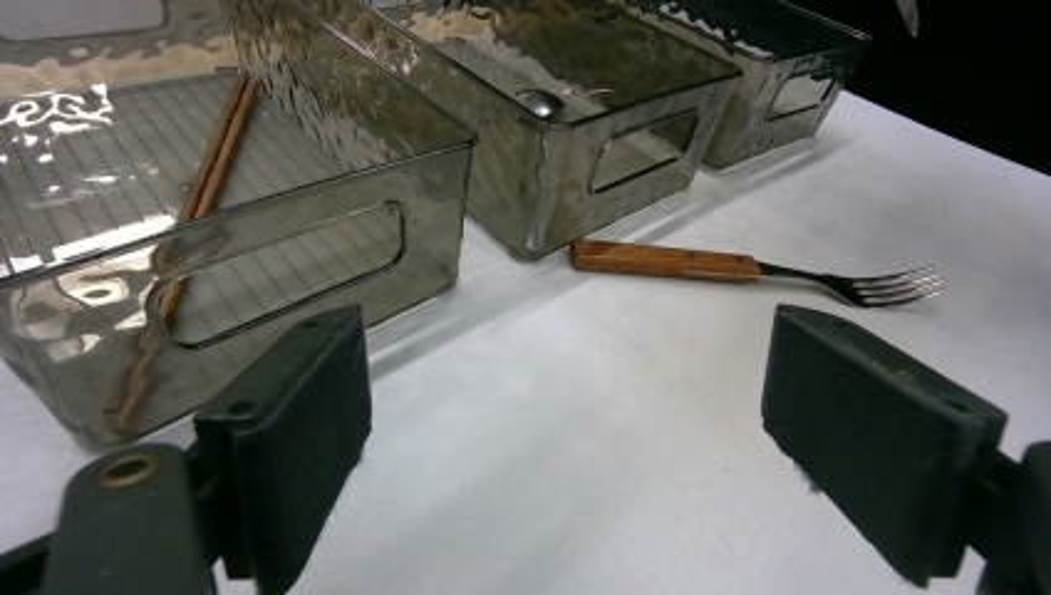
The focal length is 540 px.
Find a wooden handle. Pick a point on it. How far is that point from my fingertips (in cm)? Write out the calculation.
Where the fingertips would meet: at (574, 329), depth ≈ 11.2 cm
Wooden handle: at (603, 256), depth ≈ 26.9 cm
Forward = object depth - fingertip depth = 26.9 - 11.2 = 15.7 cm
Right of the fingertips ≈ 3.0 cm
Down from the fingertips ≈ -2.7 cm
Total distance = sqrt(forward^2 + right^2 + down^2) = sqrt(15.7^2 + 3.0^2 + (-2.7)^2) = 16.2 cm
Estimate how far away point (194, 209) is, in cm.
25.2
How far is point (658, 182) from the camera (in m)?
0.309
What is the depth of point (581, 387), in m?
0.220
